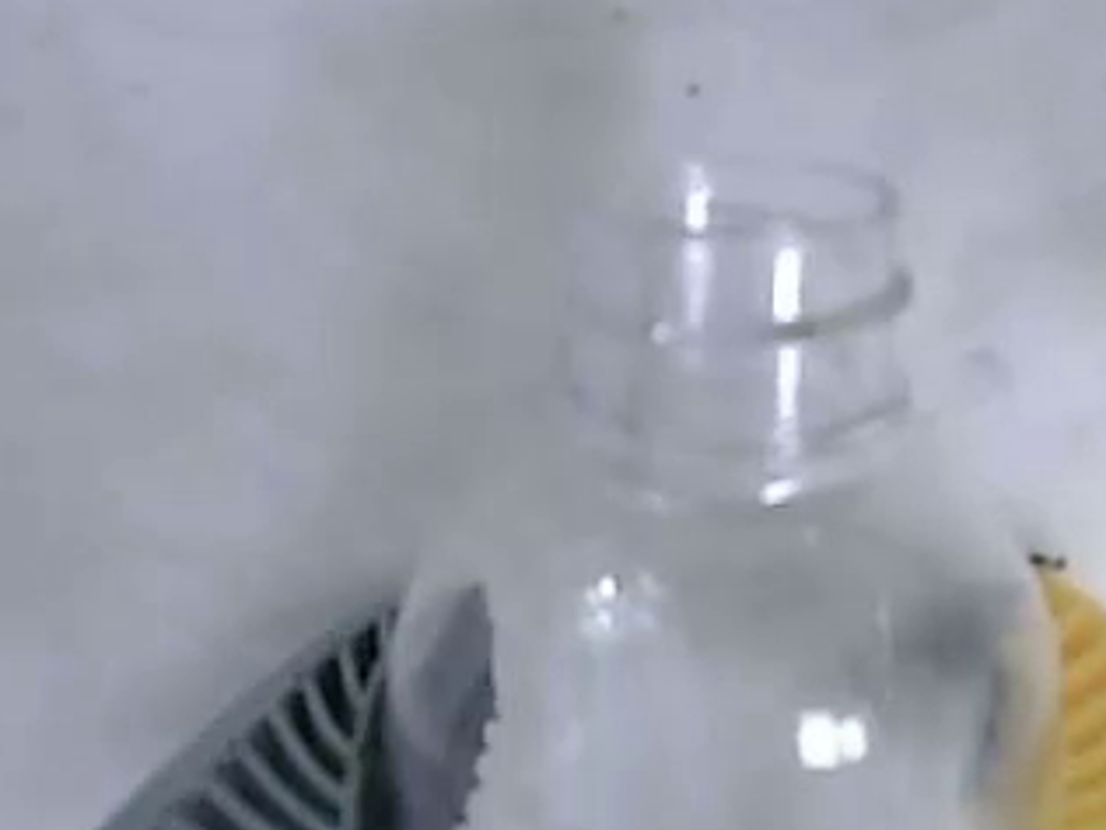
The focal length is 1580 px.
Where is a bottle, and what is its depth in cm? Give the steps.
Position in the image: (719, 660)
Edges: (390, 689), (1051, 689)
Apparent size = 1051 - 390 = 661 px
Actual size ≈ 5.6 cm
Depth = focal length · actual size / apparent size = 1580 · 5.6 / 661 = 13.4 cm
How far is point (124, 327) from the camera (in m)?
0.118
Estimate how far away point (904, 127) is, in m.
0.111
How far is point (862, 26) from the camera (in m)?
0.109
